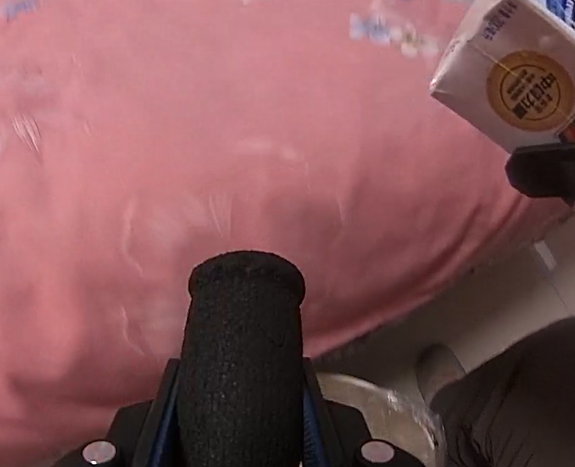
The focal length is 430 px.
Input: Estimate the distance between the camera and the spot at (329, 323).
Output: Estimated at 12.6 inches.
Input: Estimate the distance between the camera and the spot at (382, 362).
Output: Estimated at 28.3 inches.
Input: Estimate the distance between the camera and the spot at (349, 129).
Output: Estimated at 10.8 inches.
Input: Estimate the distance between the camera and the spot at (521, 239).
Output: Estimated at 15.1 inches.
